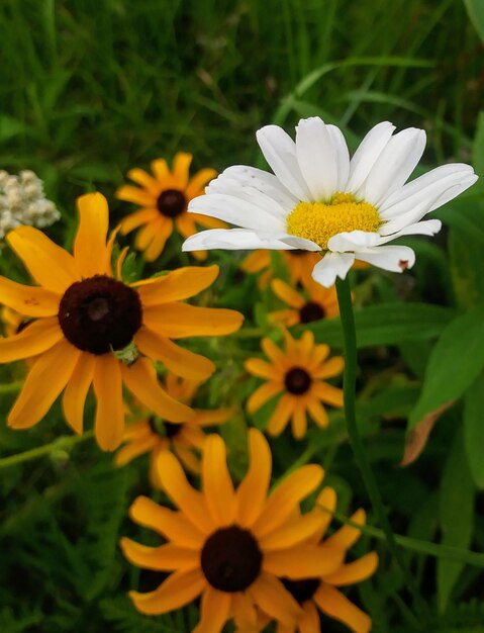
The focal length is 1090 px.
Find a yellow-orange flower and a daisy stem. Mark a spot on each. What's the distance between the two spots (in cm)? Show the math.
Yellow-orange flower: pixel (230, 540), depth: about 29.7 cm
Daisy stem: pixel (358, 440), depth: about 25.6 cm
Difference in the image plane: about 4.4 cm
Depth difference = 29.7 - 25.6 = 4.1 cm
Distance = sqrt(difference in the image plane^2 + depth difference^2) = sqrt(4.4^2 + 4.1^2) = 6.0 cm
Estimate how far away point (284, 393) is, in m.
0.373
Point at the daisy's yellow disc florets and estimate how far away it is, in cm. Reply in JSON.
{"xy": [331, 218], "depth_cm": 24.1}
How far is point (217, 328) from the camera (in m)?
0.282
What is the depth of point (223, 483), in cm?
30.2
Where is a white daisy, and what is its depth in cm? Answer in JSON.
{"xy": [330, 197], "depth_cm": 25.6}
